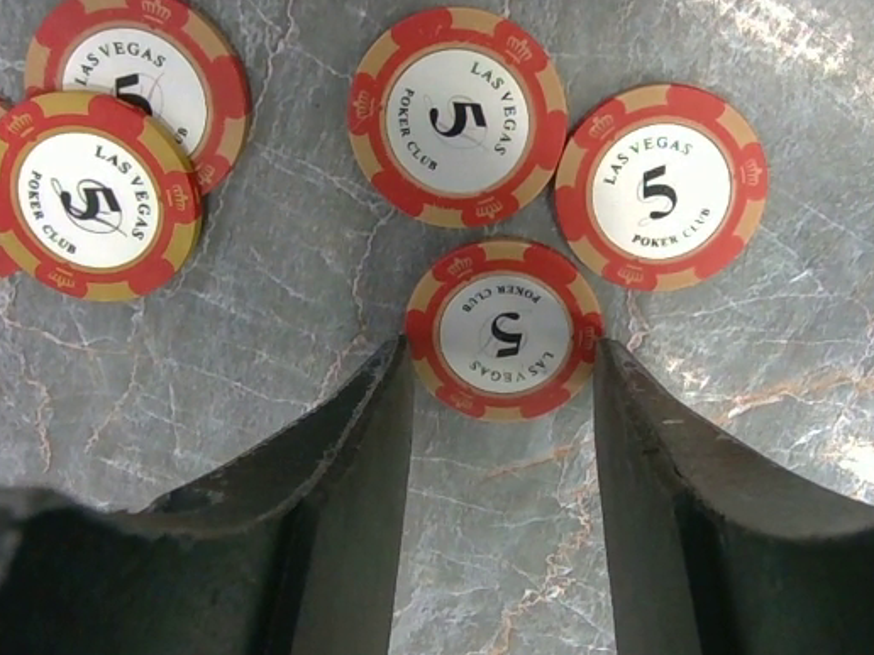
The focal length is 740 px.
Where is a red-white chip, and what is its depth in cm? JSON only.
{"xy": [505, 315], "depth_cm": 14.7}
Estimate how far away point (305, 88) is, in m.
0.134
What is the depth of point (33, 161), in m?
0.132
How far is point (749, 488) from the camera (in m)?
0.075
